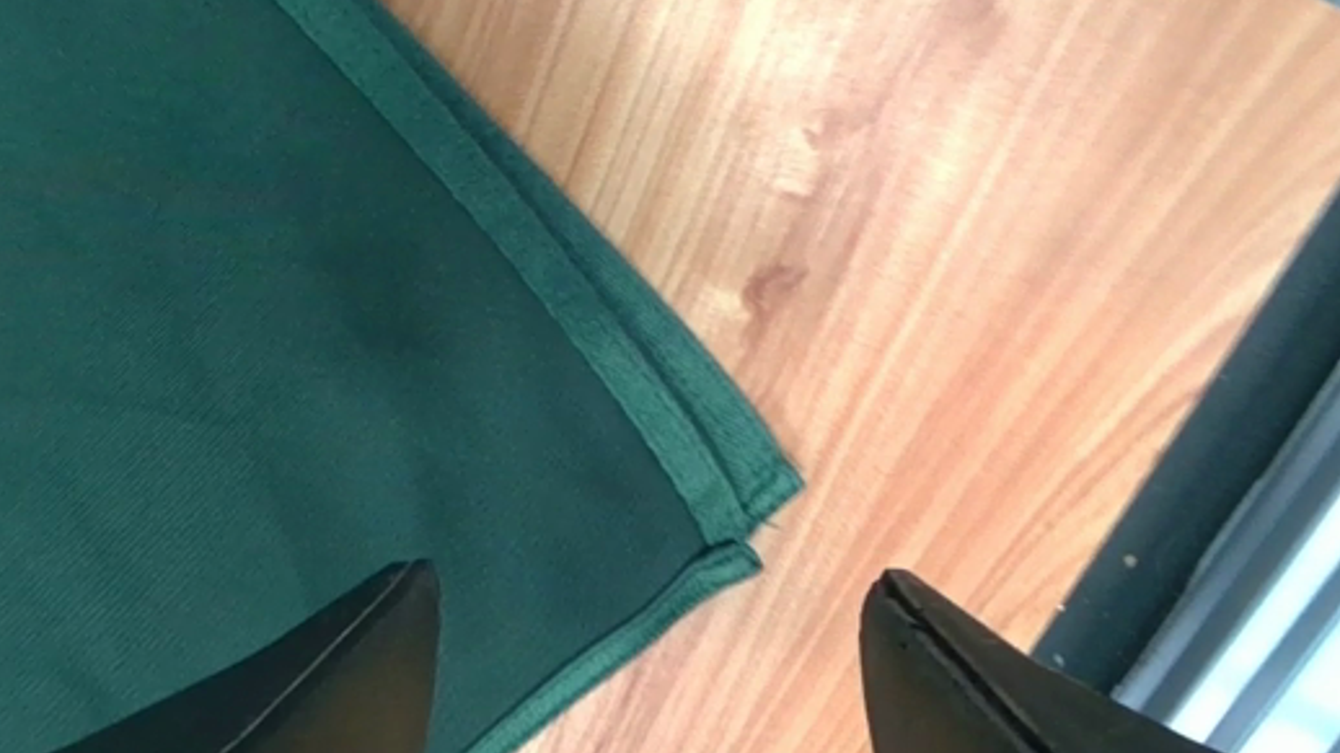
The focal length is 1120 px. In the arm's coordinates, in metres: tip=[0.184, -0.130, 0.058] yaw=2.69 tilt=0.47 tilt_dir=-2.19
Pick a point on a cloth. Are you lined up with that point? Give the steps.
Cloth: at (99, 322)
Where the gripper would land: (620, 440)
Gap right in the image ≈ -0.085 m
Gap up in the image ≈ 0.024 m
Image right, in the arm's axes = (cos(yaw), sin(yaw)) = (cos(2.69), sin(2.69)) = (-0.900, 0.436)
Image up, in the arm's axes = (-sin(yaw), cos(yaw)) = (-0.436, -0.900)
Move = gap right × image right + gap up × image up = -0.085 × (-0.900, 0.436) + 0.024 × (-0.436, -0.900) = (0.066, -0.059) m
New position = tip + move = (0.184, -0.130) + (0.066, -0.059) = (0.250, -0.189) m
Length of the move = √(0.066² + (-0.059)²) = 0.089 m
Lined up (within 0.02 m)? 0.089 ≥ 0.02, so no
